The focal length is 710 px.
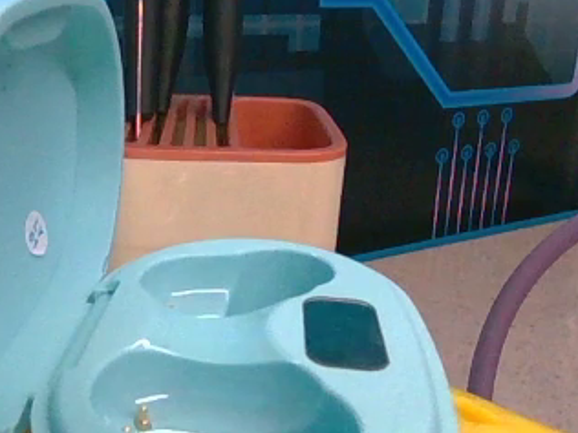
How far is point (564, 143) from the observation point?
889mm

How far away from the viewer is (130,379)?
71 mm

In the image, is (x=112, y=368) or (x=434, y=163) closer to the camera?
(x=112, y=368)

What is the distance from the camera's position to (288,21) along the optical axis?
630 mm

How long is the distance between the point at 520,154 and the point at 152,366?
2.746ft

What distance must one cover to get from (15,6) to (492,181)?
82.7 centimetres

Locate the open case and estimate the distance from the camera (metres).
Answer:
(238, 432), 0.070 metres

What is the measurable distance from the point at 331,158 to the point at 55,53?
270 millimetres

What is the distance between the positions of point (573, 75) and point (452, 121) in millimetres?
189

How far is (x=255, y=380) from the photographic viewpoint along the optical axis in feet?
0.23

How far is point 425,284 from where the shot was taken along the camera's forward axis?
685 millimetres

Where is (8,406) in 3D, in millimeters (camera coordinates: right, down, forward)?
(-25, 17, 63)

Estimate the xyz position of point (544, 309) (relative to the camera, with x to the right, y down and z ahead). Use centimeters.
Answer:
(22.5, 8.2, 65.5)

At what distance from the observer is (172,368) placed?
7.1 centimetres

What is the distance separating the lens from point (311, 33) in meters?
0.65

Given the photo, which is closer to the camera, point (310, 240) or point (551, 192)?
point (310, 240)

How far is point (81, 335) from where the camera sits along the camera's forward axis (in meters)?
0.07

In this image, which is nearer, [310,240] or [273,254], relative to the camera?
[273,254]
